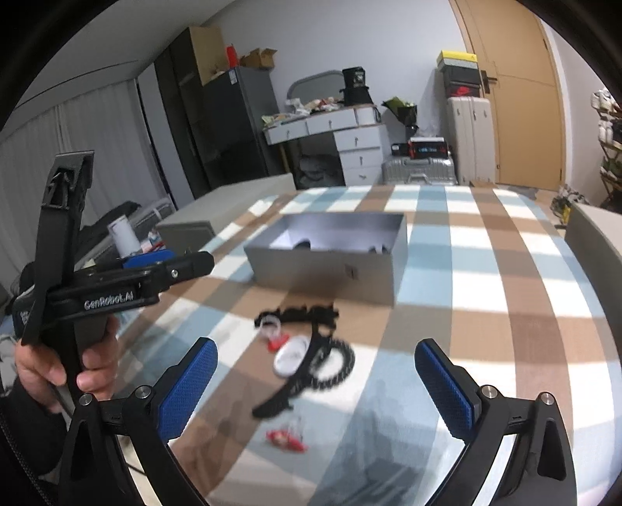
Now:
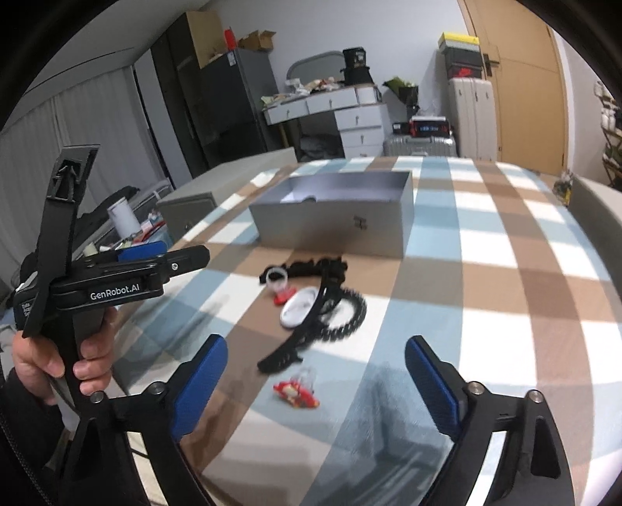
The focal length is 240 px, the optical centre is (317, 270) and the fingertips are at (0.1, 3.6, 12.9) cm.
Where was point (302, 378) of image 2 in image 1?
[292, 426]
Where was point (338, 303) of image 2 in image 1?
[329, 353]
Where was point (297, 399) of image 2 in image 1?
[287, 445]
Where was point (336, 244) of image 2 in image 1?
[329, 290]
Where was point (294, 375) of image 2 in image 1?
[285, 422]
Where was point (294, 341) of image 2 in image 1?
[286, 390]
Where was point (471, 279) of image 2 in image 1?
[460, 327]
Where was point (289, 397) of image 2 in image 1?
[280, 443]
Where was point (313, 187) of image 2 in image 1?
[308, 227]
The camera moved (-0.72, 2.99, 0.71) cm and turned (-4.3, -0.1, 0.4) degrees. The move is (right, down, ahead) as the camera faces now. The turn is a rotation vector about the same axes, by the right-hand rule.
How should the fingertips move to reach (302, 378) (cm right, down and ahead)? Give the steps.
Same point in image 1: (292, 426)
Lens distortion: too large to triangulate
Estimated depth ≈ 14.8 cm
Right of the camera ≈ -1.0 cm
Down from the camera ≈ 7.1 cm
Offset = (right, down, depth) − fingertips = (-1.0, 7.1, 14.8) − (0.1, 3.6, 12.9) = (-1.1, 3.5, 1.9) cm
Between the fingers? no
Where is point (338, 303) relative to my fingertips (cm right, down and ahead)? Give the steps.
Same point in image 1: (329, 353)
Lens distortion: too large to triangulate
Estimated depth ≈ 19.6 cm
Right of the camera = (x − centre x) × depth ÷ focal length = (338 − 317) × 19.6 ÷ 240 = 1.7 cm
Down from the camera = (y − centre y) × depth ÷ focal length = (303 − 270) × 19.6 ÷ 240 = 2.7 cm
Offset = (right, down, depth) − fingertips = (1.7, 2.7, 19.6) − (0.1, 3.6, 12.9) = (1.6, -0.9, 6.7) cm
Between the fingers? no
